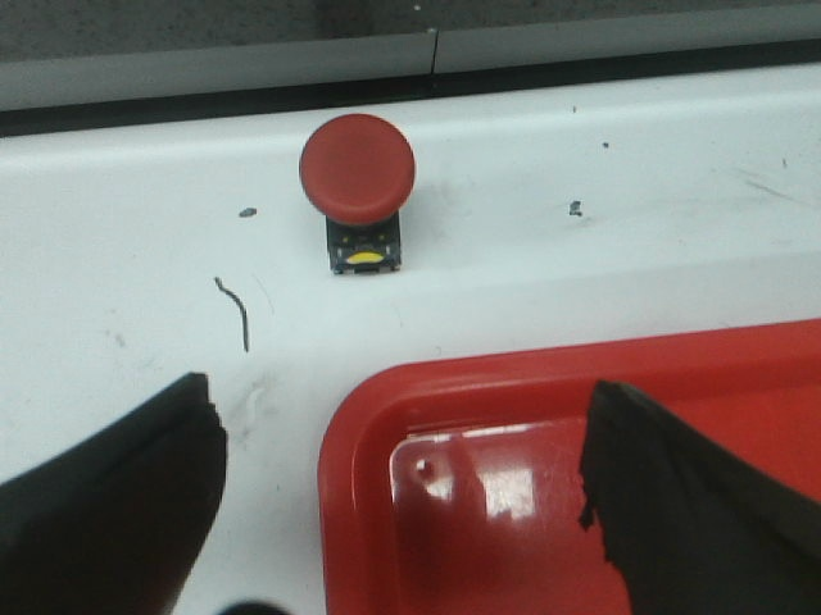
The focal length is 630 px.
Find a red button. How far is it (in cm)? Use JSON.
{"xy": [357, 167], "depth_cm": 20.8}
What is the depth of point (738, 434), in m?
0.255
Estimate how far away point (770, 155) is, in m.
0.298
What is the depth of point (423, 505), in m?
0.245
